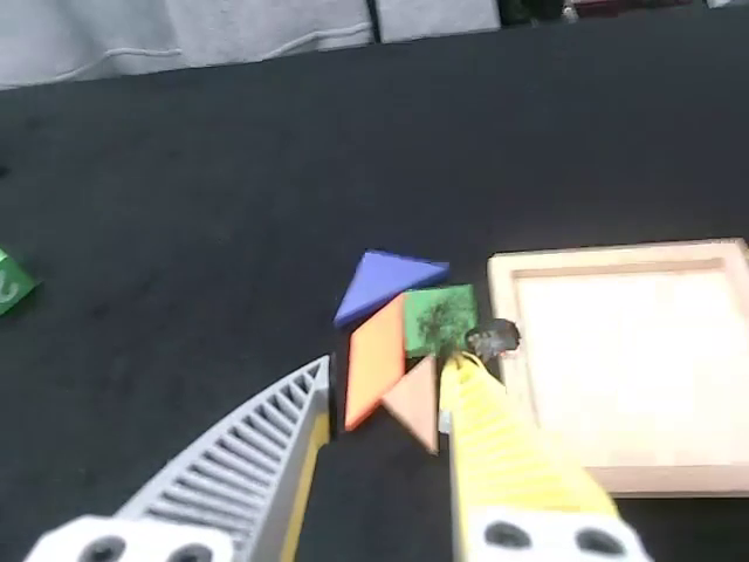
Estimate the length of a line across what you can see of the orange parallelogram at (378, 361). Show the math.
Physical size ~ 2.8 cm
Endpoints: (348, 360), (405, 363)
Apparent size = sqrt((405 - 348)**2 + (363 - 360)**2) = 57 px
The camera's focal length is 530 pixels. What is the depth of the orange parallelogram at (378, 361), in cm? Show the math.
Depth = focal length * physical size / apparent size = 530 * 2.8 / 57 = 26.0 cm
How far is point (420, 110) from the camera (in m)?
0.369
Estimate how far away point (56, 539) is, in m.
0.070
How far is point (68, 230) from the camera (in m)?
0.353
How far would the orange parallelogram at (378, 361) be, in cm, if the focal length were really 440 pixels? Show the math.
Depth = focal length * physical size / apparent size = 440 * 2.8 / 57 = 21.6 cm
